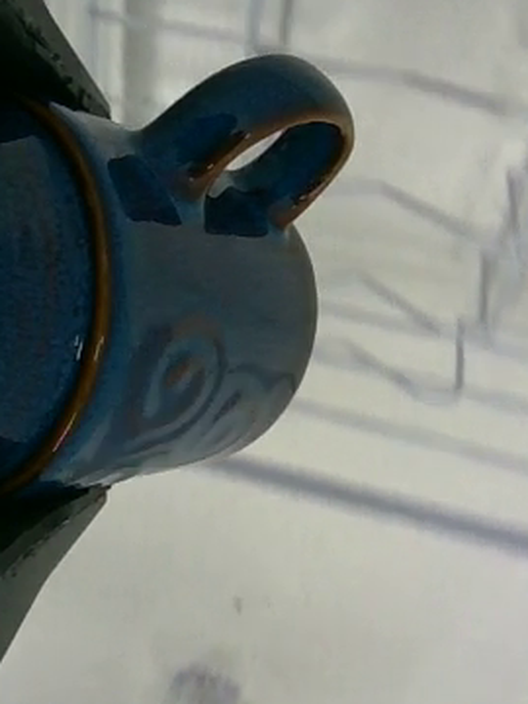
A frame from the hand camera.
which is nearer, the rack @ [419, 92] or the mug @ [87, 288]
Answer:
Between the rack @ [419, 92] and the mug @ [87, 288], the one closer to the camera is the mug.
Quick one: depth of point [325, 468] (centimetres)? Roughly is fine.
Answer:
The depth of point [325, 468] is 40 cm.
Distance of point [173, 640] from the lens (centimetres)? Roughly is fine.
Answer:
The distance from the camera to point [173, 640] is 53 cm.
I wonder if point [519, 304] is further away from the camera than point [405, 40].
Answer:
yes
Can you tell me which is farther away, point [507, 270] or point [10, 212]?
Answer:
Between point [507, 270] and point [10, 212], the greater distance from the camera belongs to point [507, 270].
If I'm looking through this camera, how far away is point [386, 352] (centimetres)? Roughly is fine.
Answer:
The camera is separated from point [386, 352] by 36 cm.
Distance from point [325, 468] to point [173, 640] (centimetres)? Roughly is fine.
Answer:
Point [173, 640] and point [325, 468] sit about 21 cm from each other.
